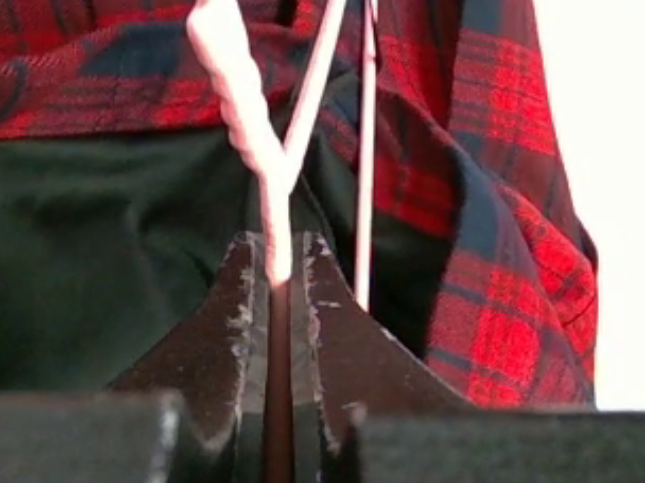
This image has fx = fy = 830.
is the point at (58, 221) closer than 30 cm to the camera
yes
